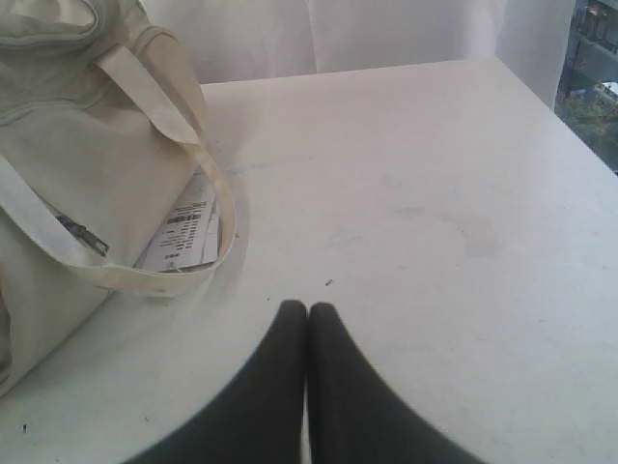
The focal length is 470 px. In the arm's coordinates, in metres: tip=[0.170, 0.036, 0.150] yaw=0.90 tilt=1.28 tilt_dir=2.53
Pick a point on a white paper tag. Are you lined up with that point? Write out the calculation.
White paper tag: at (188, 232)
Where the gripper would land, going straight down: below the image
Gap right in the image: about -0.126 m
Gap up in the image: about 0.242 m
Image right, in the arm's axes = (cos(yaw), sin(yaw)) = (cos(0.90), sin(0.90)) = (0.622, 0.783)
Image up, in the arm's axes = (-sin(yaw), cos(yaw)) = (-0.783, 0.622)
Move = gap right * image right + gap up * image up = -0.126 * (0.622, 0.783) + 0.242 * (-0.783, 0.622) = (-0.268, 0.052) m
New position = tip + move = (0.170, 0.036) + (-0.268, 0.052) = (-0.098, 0.088) m
Distance to move = sqrt((-0.268)^2 + 0.052^2) = 0.273 m
Lined up (within 0.02 m)? 0.273 >= 0.02, so no
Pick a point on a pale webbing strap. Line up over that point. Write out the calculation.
Pale webbing strap: at (163, 115)
Where the gripper would land, going straight down: below the image
Gap right in the image: about -0.125 m
Gap up in the image: about 0.277 m
Image right, in the arm's axes = (cos(yaw), sin(yaw)) = (cos(0.90), sin(0.90)) = (0.622, 0.783)
Image up, in the arm's axes = (-sin(yaw), cos(yaw)) = (-0.783, 0.622)
Move = gap right * image right + gap up * image up = -0.125 * (0.622, 0.783) + 0.277 * (-0.783, 0.622) = (-0.295, 0.074) m
New position = tip + move = (0.170, 0.036) + (-0.295, 0.074) = (-0.125, 0.110) m
Distance to move = sqrt((-0.295)^2 + 0.074^2) = 0.304 m
Lined up before moving (within 0.02 m)? 0.304 >= 0.02, so no
